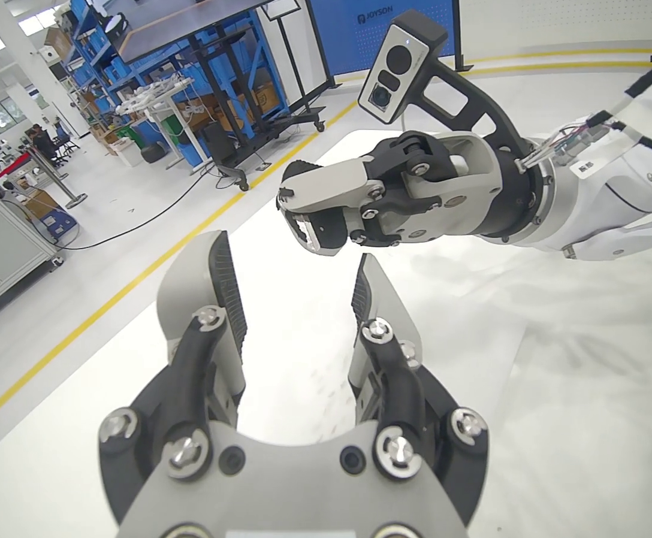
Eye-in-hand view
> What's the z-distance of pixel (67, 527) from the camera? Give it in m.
0.250 meters.
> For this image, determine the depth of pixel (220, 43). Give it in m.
Pixel (220, 43) sits about 1.876 meters away.
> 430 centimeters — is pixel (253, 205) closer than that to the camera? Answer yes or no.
yes
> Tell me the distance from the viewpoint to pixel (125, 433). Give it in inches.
The depth is 2.3 inches.
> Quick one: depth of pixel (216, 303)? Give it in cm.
Close to 10.6 centimeters.
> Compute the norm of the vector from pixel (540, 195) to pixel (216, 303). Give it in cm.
That's roughly 20.8 centimeters.
